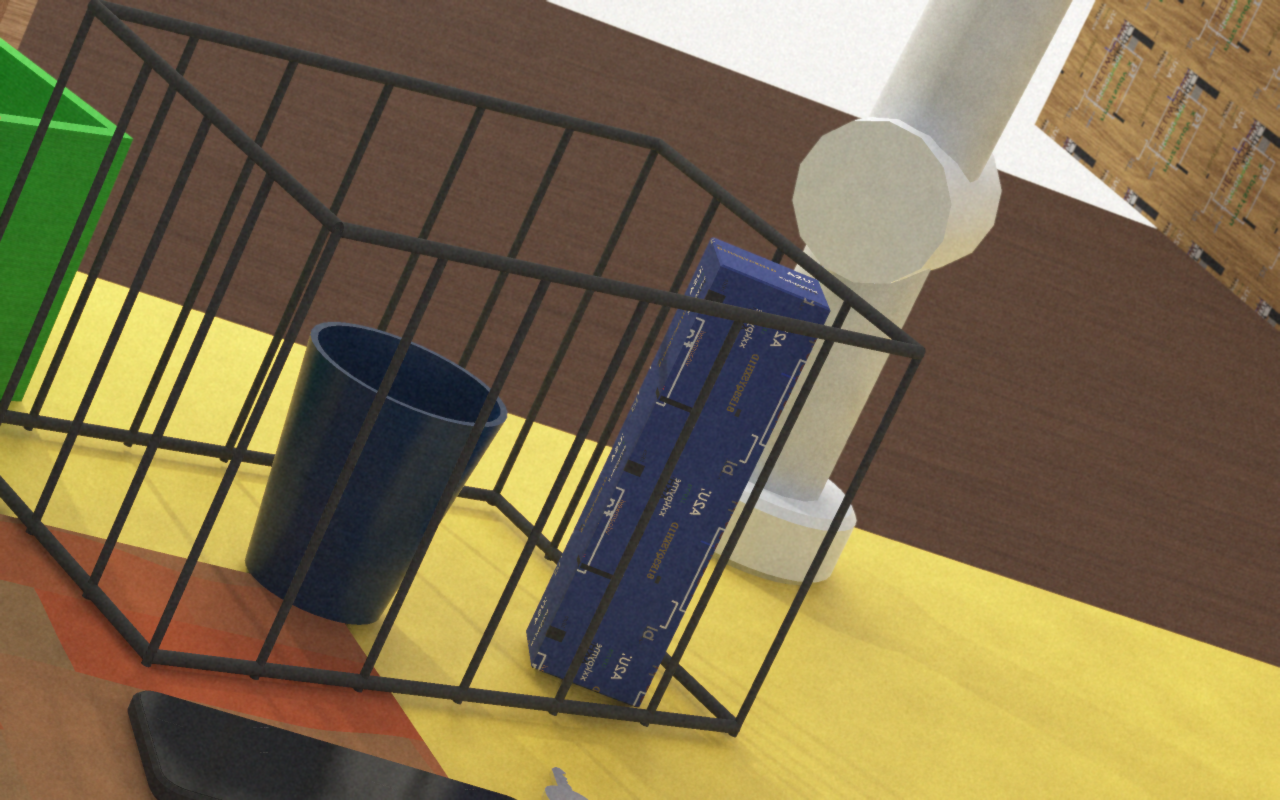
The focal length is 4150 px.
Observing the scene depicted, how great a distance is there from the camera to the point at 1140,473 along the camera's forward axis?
5.279m

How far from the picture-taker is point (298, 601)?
5.246 ft

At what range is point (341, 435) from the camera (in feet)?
5.159

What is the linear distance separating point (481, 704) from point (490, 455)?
0.298 meters

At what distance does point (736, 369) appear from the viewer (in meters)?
1.614

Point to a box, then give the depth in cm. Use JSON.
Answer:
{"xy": [690, 484], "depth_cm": 162.8}

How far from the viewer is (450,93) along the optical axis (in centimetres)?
168.3

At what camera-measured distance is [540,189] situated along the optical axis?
5.701 ft

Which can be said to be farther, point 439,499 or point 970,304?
point 970,304

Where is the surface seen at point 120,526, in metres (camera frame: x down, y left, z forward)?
(0.046, 0.189, 1.509)

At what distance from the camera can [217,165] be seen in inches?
186.94

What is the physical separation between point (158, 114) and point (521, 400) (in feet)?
9.252

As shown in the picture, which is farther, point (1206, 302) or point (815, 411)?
point (1206, 302)

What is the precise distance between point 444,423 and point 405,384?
76 mm

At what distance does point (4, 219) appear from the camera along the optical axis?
159.4 centimetres

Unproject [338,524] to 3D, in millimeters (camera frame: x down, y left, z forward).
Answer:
(48, 115, 1584)

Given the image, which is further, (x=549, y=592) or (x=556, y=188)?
(x=556, y=188)
